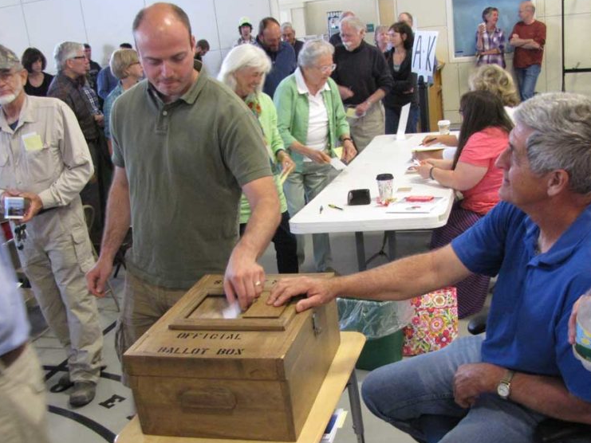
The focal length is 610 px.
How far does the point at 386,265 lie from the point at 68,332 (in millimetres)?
1919

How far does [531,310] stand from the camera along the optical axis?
157 cm

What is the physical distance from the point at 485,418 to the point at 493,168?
1.93 meters

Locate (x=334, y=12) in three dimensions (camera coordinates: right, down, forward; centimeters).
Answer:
(84, -451, 1318)

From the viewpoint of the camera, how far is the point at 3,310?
1132 millimetres

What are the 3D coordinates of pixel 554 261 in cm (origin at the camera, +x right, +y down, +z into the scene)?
(65, 10, 153)

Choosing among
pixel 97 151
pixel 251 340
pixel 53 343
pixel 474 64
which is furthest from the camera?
pixel 474 64

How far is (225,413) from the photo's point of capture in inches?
54.8

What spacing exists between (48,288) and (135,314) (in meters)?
1.11

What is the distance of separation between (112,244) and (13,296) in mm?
981

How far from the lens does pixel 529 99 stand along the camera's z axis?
160 cm

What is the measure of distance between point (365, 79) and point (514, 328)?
4.10 m

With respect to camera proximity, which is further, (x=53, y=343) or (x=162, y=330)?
(x=53, y=343)

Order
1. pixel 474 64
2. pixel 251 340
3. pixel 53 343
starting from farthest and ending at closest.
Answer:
pixel 474 64 > pixel 53 343 > pixel 251 340

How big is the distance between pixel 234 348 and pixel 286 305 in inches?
9.6

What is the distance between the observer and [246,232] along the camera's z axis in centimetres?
180

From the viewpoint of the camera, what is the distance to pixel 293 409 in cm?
135

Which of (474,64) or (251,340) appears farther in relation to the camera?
(474,64)

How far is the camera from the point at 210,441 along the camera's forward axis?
1.42m

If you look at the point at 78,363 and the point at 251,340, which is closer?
the point at 251,340

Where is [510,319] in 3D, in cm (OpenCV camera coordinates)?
(59, 27, 167)

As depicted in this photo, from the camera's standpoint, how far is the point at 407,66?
651cm

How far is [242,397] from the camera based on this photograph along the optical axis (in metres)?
1.35
